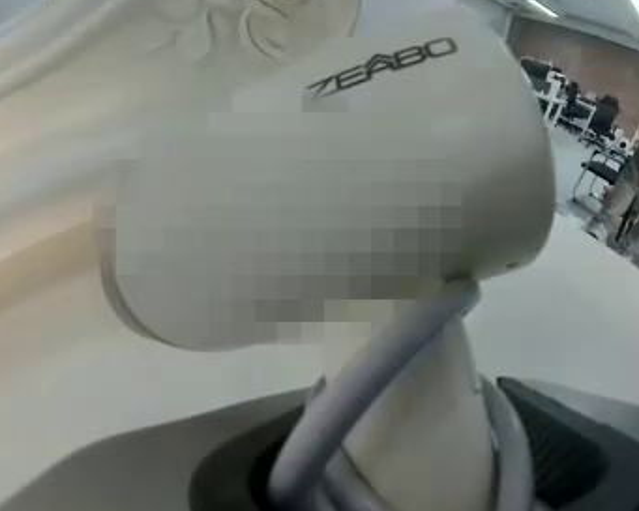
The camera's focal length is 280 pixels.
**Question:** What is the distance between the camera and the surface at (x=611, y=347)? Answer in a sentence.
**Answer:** Looking through the camera, the surface at (x=611, y=347) is about 12.3 cm away.

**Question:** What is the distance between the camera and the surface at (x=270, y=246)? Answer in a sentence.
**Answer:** Looking through the camera, the surface at (x=270, y=246) is about 8.1 cm away.

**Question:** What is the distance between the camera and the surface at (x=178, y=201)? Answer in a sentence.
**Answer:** Looking through the camera, the surface at (x=178, y=201) is about 8.9 cm away.

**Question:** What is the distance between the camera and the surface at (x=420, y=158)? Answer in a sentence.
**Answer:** Looking through the camera, the surface at (x=420, y=158) is about 6.0 cm away.

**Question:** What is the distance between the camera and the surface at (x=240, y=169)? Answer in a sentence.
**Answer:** Looking through the camera, the surface at (x=240, y=169) is about 7.8 cm away.

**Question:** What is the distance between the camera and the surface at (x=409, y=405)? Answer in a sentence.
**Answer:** Looking through the camera, the surface at (x=409, y=405) is about 7.5 cm away.

